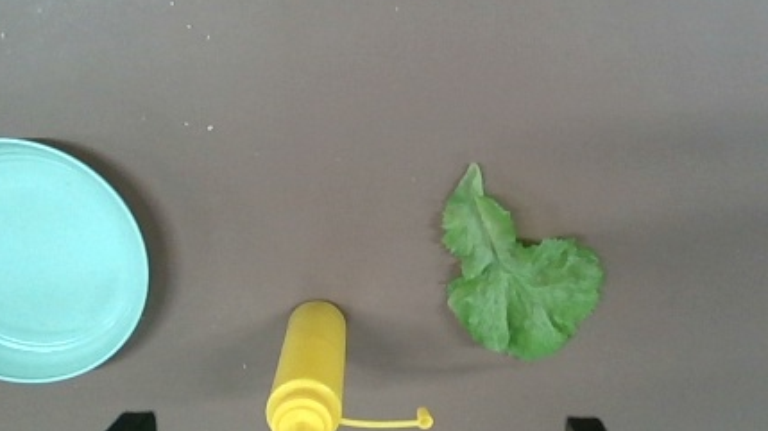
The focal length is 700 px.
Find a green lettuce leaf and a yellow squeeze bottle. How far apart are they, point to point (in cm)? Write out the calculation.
Green lettuce leaf: pixel (523, 297), depth: about 56.0 cm
Yellow squeeze bottle: pixel (305, 405), depth: about 42.9 cm
Offset in the image plane: about 16.2 cm
Depth offset = 56.0 - 42.9 = 13.1 cm
Distance = sqrt(offset in the image plane^2 + depth offset^2) = sqrt(16.2^2 + 13.1^2) = 20.8 cm
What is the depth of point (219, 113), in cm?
52.9
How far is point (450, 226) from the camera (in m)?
0.55
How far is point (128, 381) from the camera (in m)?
0.58
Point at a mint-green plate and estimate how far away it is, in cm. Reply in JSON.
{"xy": [13, 253], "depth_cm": 54.7}
